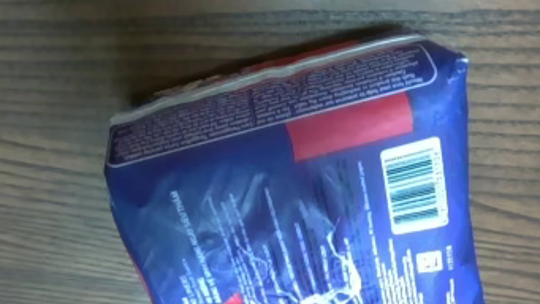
Guess how far pixel <308, 68> is from the lens. Report lengths in inches. Roughly is fine. -> 7 inches
What margin of depth does pixel <410, 284> have over pixel <414, 111>, in inches? Roughly is fine. -> 1 inch
What depth would a depth sensor at the camera report for pixel <322, 100>, in inches? Roughly is fine. -> 6 inches
Estimate depth: pixel <62, 205>. Report lengths in inches. Roughly is fine. -> 9 inches
So is pixel <140, 178> further from the camera than 3.6 inches, would you say? Answer yes or no. -> yes
